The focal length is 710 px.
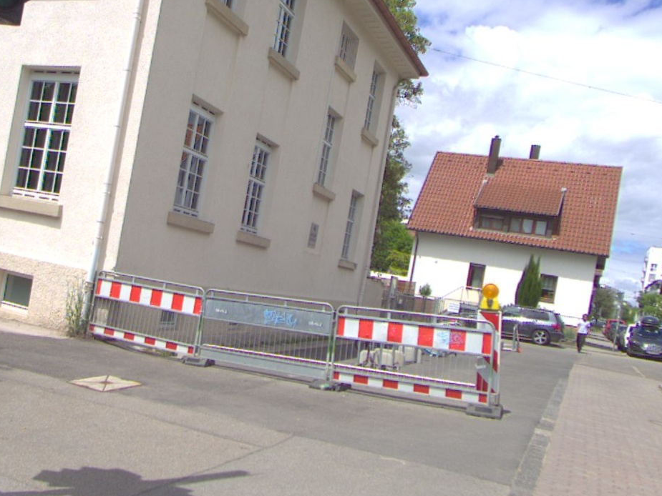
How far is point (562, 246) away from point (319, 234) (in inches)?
878

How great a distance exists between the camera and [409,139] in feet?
103

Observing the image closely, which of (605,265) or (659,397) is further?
(605,265)

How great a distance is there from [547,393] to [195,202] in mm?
7332

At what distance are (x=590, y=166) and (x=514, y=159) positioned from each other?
12.9ft

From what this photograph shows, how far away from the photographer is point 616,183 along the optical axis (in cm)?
4217

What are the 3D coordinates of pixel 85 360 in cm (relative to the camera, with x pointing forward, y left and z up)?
(901, 327, -145)

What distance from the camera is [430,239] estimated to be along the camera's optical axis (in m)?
41.6

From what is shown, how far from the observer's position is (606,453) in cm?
829

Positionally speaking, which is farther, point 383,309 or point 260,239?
point 383,309

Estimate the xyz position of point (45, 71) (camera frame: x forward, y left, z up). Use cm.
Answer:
(1260, 535, 322)

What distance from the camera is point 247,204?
52.3 ft

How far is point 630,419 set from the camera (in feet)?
39.1

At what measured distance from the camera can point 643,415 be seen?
42.1 feet

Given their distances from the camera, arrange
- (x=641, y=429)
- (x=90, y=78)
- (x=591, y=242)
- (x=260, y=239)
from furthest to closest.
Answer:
(x=591, y=242) > (x=260, y=239) > (x=90, y=78) > (x=641, y=429)

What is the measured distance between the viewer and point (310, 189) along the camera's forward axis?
62.8 feet

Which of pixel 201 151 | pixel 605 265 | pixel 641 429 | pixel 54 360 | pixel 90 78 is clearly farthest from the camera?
pixel 605 265

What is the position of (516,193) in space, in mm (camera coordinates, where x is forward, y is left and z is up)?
(42136, -10063, 2936)

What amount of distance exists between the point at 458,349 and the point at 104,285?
5.70 meters

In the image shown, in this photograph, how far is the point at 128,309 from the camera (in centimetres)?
1165

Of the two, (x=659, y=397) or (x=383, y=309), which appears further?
(x=383, y=309)

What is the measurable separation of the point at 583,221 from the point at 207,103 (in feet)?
102

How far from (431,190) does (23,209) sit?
33.8 meters
